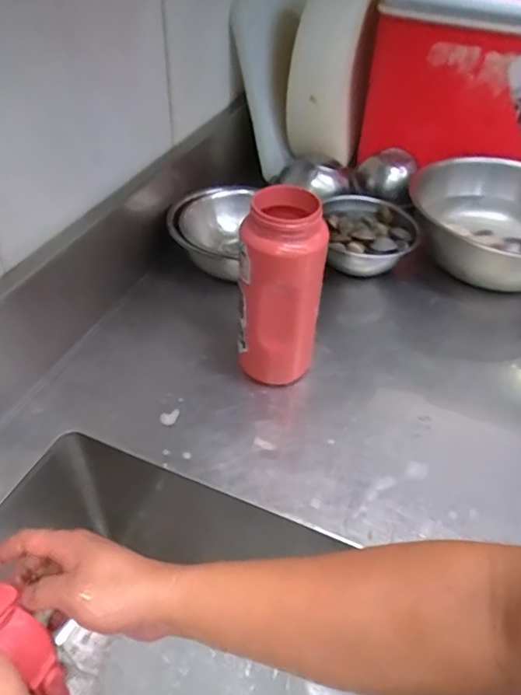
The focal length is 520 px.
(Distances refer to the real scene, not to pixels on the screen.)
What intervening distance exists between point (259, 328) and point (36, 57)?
0.630 m

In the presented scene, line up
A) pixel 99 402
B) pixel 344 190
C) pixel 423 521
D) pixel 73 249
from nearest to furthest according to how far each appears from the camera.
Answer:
pixel 423 521 < pixel 99 402 < pixel 73 249 < pixel 344 190

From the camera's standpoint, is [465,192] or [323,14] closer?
[323,14]

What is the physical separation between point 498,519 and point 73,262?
711 mm

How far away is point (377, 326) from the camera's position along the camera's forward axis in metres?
0.849

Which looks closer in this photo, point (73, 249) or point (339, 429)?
point (339, 429)

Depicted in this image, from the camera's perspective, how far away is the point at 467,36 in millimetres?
1047

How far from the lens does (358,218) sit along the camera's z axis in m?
0.957

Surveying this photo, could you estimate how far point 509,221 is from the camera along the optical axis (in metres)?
1.006

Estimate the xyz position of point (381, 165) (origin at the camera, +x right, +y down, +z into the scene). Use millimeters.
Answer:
(233, -352, 1008)

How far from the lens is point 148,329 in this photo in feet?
2.586

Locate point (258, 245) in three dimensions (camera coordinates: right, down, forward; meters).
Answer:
(-0.002, -0.112, 0.570)

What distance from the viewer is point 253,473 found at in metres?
0.619

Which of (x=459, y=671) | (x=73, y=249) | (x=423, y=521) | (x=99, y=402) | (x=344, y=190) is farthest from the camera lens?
(x=344, y=190)

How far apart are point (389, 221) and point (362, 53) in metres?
0.315

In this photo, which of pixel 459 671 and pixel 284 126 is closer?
pixel 459 671

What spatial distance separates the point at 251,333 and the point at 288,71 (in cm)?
55.6

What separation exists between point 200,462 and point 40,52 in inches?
28.93

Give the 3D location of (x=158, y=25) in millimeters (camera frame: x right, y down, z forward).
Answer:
(-148, -467, 757)

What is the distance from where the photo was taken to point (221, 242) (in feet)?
2.902

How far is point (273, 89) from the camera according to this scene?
0.975 m

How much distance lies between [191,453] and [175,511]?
155 mm

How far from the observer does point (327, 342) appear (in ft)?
2.598
